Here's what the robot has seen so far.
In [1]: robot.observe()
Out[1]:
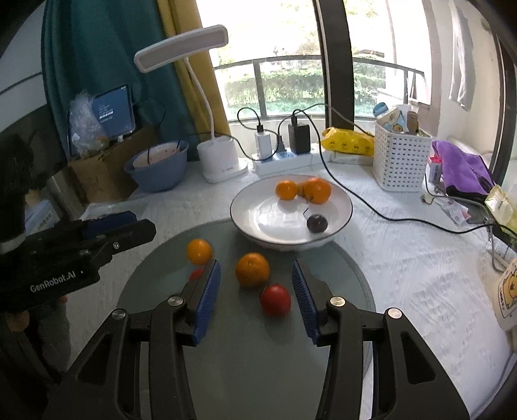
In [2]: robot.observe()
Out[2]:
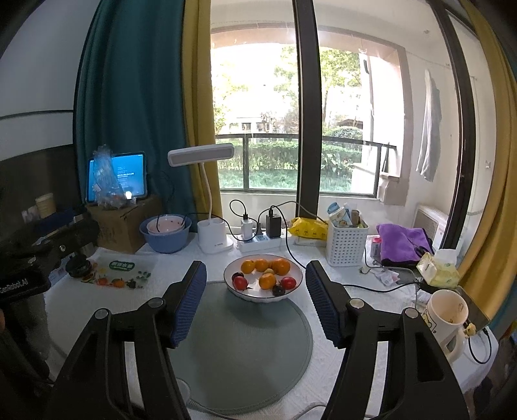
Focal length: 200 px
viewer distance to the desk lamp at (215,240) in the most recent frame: 61.0 cm
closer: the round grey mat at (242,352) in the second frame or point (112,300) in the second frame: the round grey mat at (242,352) in the second frame
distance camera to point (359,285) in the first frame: 19.1 cm
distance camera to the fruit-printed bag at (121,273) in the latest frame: 43.3 cm
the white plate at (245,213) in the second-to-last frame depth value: 30.3 cm
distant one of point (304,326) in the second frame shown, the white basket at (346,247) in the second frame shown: the white basket at (346,247) in the second frame shown
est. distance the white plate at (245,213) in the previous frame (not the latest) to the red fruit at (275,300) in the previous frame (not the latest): 15.6 cm
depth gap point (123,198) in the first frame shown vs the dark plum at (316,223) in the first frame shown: 17.9 cm
